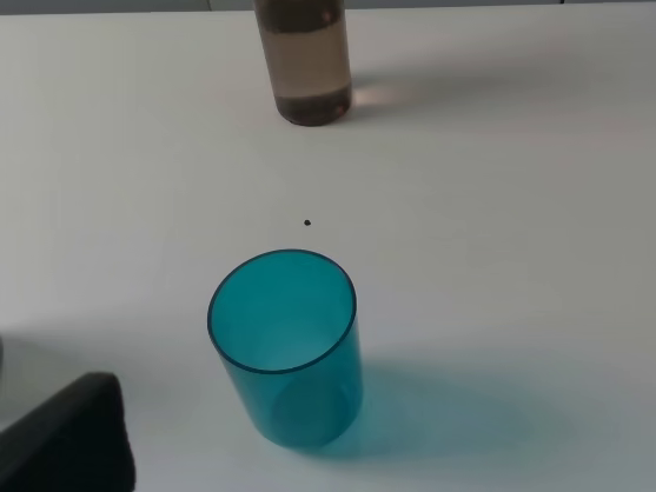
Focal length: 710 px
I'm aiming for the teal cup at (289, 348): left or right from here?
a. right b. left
b
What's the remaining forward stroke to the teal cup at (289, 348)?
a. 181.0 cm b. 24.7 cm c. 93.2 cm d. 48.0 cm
b
